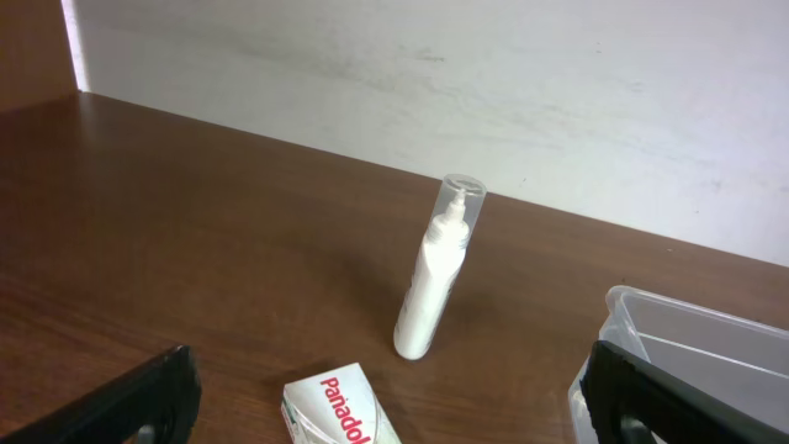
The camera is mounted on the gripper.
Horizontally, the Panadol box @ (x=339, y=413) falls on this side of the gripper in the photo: left
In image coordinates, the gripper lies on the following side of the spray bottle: left.
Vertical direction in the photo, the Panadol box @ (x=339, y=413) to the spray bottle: up.
